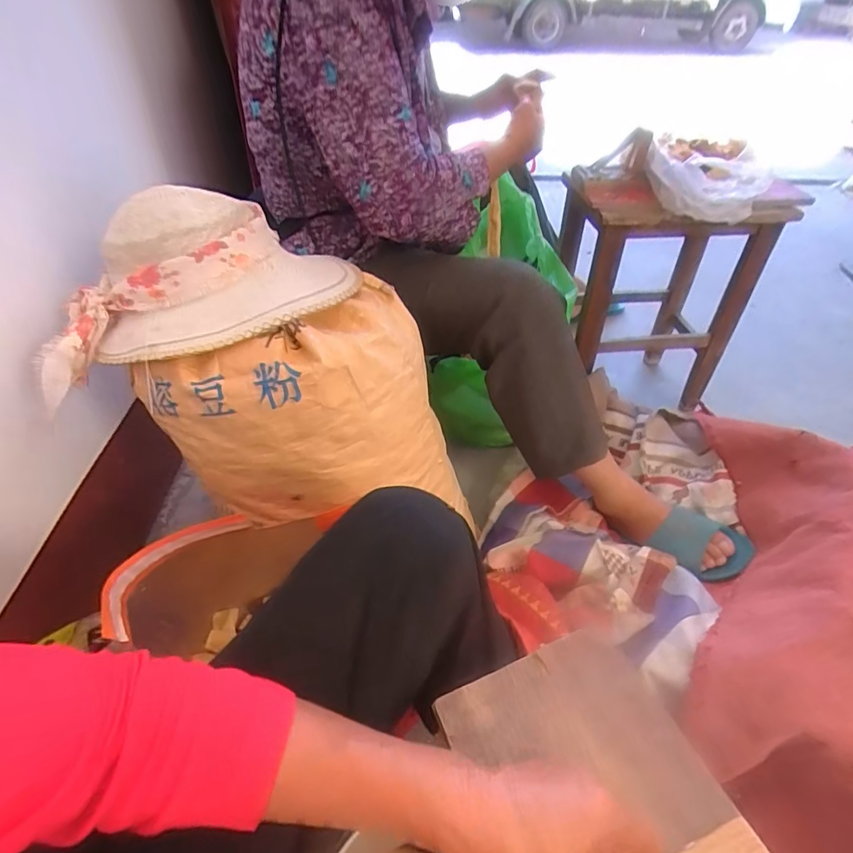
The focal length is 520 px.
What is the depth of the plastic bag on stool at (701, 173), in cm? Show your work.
Edge pixels: (644, 169), (772, 181)
Physical size parallel to the image plane ≈ 20.7 cm
Size in pixels = √((772 − 644)² + (181 − 169)²) = 129 px
Distance from the camera = focal length × physical size ÷ size in pixels = 520 × 20.7 ÷ 129 = 83.4 cm
